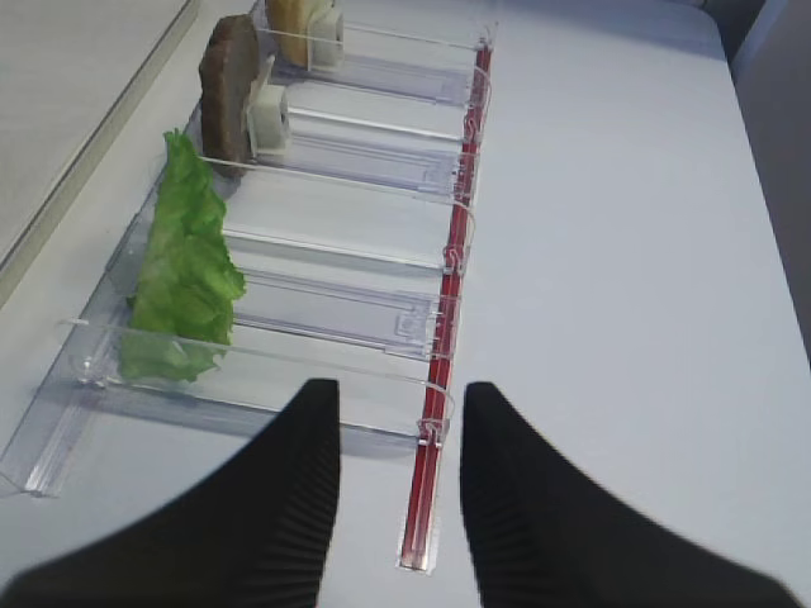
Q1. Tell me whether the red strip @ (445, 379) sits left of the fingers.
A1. no

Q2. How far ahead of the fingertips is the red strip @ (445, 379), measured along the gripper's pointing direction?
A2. The axial distance from the jaws to the red strip @ (445, 379) is 17.3 cm.

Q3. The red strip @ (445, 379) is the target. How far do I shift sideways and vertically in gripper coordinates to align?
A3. The alignment correction needed for the red strip @ (445, 379) in the gripper frame is 2.0 cm to the right and 9.4 cm down.

